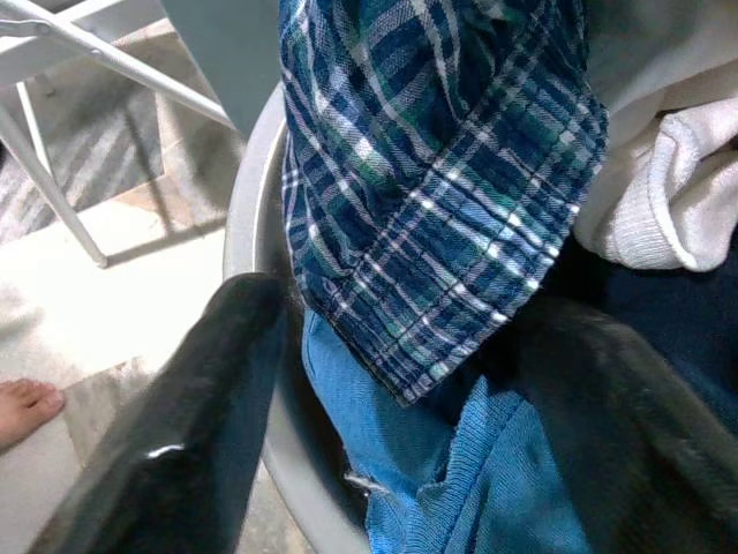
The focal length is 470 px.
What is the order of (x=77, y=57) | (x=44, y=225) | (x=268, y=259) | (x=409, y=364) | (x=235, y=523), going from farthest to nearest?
(x=44, y=225) → (x=77, y=57) → (x=268, y=259) → (x=409, y=364) → (x=235, y=523)

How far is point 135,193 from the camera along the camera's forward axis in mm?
873

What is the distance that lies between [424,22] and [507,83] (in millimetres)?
18

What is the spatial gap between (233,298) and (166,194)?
873 millimetres

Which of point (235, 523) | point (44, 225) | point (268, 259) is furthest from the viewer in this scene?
point (44, 225)

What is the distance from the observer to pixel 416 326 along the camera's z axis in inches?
3.55

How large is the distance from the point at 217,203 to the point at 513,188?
2.761 feet

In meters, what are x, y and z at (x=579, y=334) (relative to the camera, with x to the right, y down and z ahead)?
(0.036, 0.010, 0.081)

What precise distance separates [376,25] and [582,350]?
6.3 cm

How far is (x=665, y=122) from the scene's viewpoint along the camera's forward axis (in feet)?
0.345

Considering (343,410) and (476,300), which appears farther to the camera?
(343,410)

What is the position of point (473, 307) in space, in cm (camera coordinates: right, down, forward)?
(1.9, 0.6, 8.5)

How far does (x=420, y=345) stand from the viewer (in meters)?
0.091

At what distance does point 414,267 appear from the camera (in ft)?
0.286

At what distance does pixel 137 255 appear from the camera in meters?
0.833

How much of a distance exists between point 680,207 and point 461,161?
56 millimetres

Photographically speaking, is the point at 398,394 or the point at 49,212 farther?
the point at 49,212

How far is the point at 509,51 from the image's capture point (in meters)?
0.080

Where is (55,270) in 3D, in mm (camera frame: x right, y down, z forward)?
(-545, -7, 818)

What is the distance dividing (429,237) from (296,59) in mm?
40

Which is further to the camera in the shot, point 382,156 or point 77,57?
point 77,57

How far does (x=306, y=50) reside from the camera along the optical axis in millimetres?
83

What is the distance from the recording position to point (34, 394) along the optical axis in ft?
2.435
